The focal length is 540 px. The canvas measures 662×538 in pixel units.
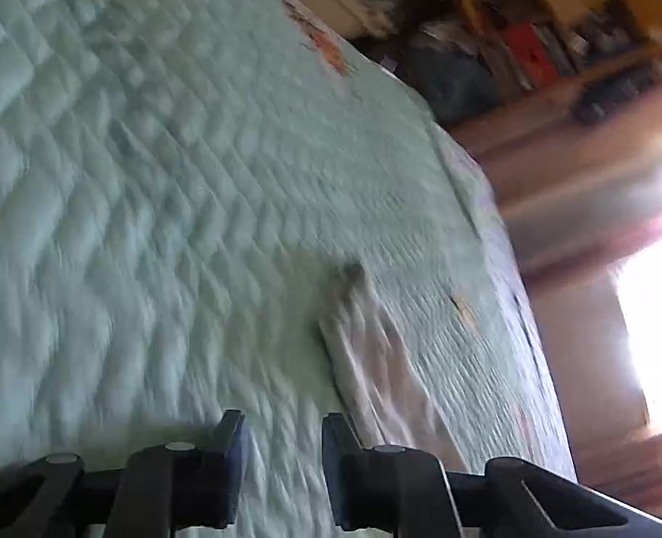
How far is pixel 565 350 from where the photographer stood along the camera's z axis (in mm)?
2324

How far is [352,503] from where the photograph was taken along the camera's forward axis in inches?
3.90

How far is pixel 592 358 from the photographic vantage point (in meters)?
2.29

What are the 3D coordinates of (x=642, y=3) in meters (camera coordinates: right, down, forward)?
(1.282, -1.085, 1.748)

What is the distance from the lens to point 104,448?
5.15 inches

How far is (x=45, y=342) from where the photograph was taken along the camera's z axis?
12.7cm

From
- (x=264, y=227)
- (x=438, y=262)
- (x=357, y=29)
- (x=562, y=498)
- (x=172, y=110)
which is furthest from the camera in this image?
(x=357, y=29)

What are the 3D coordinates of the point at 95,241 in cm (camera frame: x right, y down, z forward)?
(-7.2, -0.9, 15.7)

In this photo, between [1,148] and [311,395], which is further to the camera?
[311,395]

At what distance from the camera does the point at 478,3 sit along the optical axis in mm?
1934

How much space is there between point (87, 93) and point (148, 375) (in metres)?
0.10

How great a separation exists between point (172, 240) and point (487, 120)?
2.08 meters

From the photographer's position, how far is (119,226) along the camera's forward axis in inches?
6.65

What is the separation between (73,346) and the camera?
0.14 metres

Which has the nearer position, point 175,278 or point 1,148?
point 1,148

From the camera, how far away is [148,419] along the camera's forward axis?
0.489ft

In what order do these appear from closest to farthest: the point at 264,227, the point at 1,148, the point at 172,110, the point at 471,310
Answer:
the point at 1,148, the point at 172,110, the point at 264,227, the point at 471,310

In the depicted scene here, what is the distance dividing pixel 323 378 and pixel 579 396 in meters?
2.43

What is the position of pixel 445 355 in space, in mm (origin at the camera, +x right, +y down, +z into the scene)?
(107, 79, 496)

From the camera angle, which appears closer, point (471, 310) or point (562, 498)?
point (562, 498)

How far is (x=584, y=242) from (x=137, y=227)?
2352 millimetres

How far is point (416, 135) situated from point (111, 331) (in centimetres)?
68.7

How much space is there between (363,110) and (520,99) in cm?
170.2
